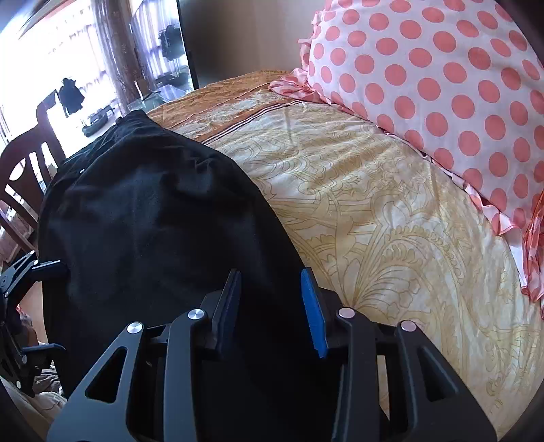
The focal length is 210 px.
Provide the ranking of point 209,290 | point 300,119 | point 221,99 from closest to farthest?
point 209,290, point 300,119, point 221,99

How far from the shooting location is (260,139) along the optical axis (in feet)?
0.76

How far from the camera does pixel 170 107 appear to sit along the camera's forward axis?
0.34 m

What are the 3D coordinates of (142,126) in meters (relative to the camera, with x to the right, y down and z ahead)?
(-0.182, -0.134, 0.233)

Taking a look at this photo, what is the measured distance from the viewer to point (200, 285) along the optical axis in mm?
117

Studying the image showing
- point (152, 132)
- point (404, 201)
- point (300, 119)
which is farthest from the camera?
point (300, 119)

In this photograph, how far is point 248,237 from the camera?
0.443 ft

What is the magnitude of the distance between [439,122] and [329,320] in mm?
236

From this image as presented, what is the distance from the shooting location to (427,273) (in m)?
0.12

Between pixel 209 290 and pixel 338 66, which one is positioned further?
pixel 338 66

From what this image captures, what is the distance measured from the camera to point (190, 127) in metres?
0.27

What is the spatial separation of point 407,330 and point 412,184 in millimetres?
167

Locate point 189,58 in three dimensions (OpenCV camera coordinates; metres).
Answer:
(-0.283, -0.560, 0.518)

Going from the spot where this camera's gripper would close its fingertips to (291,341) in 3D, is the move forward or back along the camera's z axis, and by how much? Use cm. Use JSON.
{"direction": "back", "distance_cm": 3.2}

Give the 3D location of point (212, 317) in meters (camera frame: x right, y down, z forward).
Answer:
(-0.023, 0.038, 0.074)

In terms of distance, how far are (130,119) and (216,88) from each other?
0.20 m

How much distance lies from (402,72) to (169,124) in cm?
34.6

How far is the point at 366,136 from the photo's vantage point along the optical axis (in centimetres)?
22.4

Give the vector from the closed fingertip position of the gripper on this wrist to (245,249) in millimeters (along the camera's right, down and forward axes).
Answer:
(-17, -19, 2)

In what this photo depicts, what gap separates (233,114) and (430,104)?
0.27m

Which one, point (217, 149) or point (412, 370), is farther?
point (217, 149)

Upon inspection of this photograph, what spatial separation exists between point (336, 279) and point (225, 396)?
100 millimetres

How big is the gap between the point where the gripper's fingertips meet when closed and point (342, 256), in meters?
0.05

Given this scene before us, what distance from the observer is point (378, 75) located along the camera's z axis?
18.7 centimetres

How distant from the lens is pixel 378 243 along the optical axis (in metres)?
0.14

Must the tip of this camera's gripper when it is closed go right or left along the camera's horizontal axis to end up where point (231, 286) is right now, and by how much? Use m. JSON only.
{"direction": "left", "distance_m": 0.020}

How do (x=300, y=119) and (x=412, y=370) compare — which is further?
(x=300, y=119)
